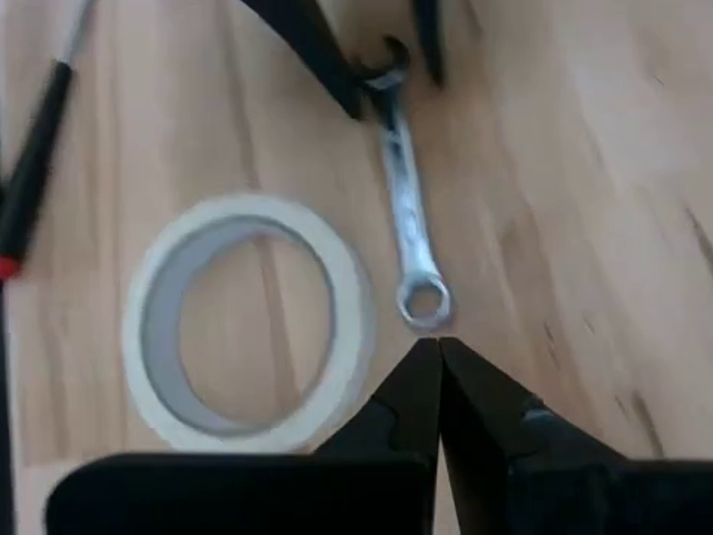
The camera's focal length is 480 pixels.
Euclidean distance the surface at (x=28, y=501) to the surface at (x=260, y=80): 8.2 in
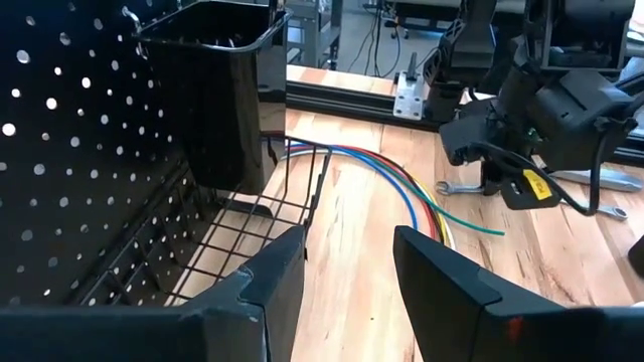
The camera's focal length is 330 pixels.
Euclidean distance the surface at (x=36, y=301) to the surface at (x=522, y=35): 17.3 in
